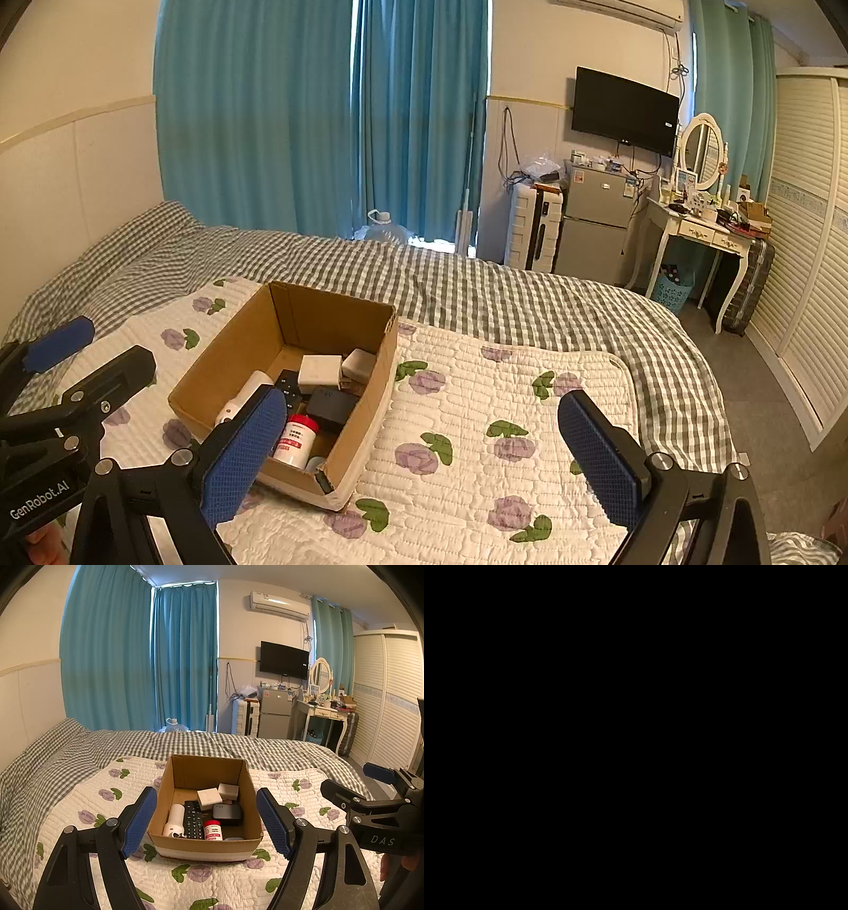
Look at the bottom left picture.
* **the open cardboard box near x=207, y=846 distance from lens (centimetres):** 21.3
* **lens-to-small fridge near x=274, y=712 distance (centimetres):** 180.1
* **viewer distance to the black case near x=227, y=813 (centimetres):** 33.2
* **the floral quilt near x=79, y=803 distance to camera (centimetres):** 28.3
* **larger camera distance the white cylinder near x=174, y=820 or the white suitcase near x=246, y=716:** white suitcase
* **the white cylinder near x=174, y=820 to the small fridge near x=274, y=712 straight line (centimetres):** 182.6
